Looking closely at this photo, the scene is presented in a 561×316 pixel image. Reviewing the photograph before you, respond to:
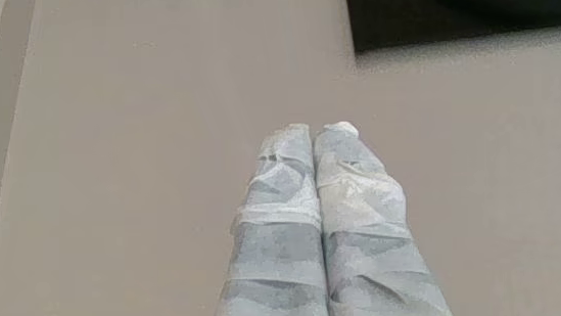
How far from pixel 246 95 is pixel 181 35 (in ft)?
0.18

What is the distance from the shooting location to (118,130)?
330 millimetres

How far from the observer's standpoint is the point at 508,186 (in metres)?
0.29

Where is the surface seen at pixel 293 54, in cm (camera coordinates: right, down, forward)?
(0.6, -5.2, 34.0)

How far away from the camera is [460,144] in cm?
30.4

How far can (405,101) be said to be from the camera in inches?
12.53

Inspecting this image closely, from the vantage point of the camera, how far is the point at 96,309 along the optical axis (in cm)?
28.4

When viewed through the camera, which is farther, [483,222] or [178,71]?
[178,71]

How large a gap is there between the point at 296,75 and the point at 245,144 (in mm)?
46

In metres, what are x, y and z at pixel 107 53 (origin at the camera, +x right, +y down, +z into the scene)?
(-0.093, -0.056, 0.356)

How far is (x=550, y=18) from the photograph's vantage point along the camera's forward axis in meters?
0.33

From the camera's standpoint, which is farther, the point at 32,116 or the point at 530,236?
the point at 32,116

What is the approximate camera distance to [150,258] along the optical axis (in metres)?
0.29

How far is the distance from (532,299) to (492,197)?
1.84 inches

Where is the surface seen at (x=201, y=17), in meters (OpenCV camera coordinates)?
(-0.043, -0.075, 0.360)

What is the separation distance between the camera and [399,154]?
30.5 cm

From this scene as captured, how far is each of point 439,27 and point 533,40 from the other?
0.146 ft

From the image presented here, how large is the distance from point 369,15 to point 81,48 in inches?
6.09

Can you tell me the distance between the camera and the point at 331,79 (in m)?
0.33
